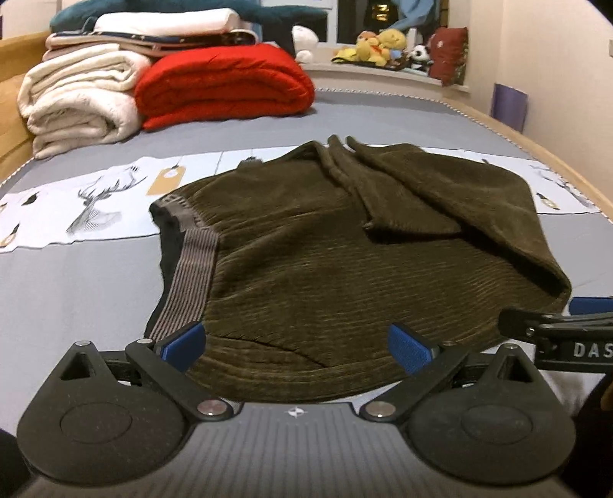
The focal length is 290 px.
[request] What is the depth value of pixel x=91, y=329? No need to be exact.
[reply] 9 in
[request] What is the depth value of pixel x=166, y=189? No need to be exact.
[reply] 18 in
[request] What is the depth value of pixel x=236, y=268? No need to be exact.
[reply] 11 in
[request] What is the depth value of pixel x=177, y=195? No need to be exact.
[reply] 16 in
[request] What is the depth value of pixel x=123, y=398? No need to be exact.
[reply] 2 in
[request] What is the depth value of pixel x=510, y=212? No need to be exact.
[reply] 13 in
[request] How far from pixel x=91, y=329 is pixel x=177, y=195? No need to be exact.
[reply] 9 in
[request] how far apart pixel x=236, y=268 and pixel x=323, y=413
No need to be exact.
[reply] 9 in
